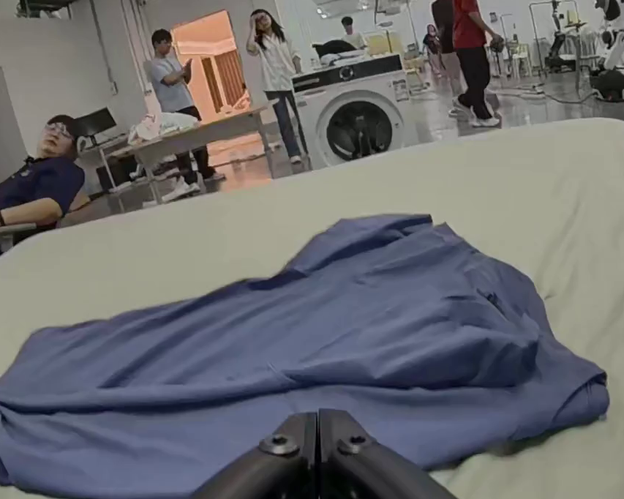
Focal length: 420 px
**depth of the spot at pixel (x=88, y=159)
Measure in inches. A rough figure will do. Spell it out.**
two hundred thirty-four inches

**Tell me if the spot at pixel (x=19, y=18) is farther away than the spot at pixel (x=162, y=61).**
yes

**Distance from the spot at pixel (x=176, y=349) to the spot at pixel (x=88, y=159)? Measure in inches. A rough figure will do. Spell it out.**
two hundred sixty-one inches

